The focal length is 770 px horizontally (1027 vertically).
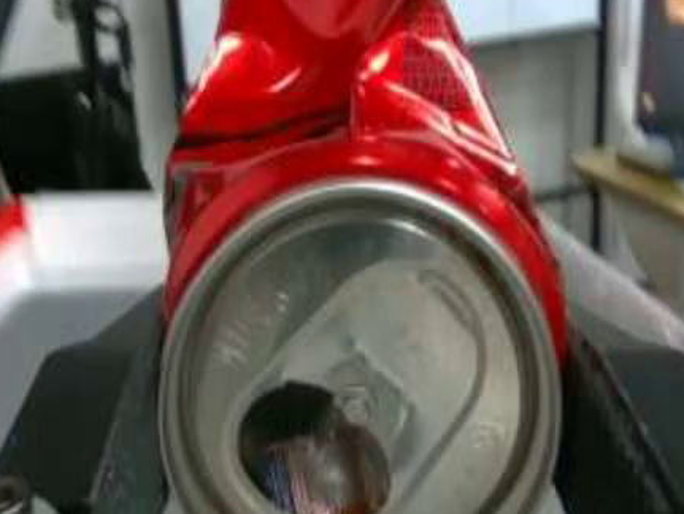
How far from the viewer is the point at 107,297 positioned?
1.118 feet

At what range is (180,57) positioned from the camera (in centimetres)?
233.9

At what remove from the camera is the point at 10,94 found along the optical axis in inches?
95.62

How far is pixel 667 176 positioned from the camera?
1.416m

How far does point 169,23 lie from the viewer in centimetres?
232.4

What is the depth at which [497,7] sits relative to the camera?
2681 millimetres

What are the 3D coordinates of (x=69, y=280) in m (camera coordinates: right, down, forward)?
(-0.124, 0.008, 0.342)

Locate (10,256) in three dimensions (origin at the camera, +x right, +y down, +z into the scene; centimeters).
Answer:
(-14.8, 0.0, 33.4)

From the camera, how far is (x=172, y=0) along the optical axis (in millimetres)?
2294

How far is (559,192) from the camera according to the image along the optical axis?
316.4 cm

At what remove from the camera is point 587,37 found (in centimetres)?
303.6

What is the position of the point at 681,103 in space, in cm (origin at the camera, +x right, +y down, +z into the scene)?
(52.5, -17.6, 123.5)
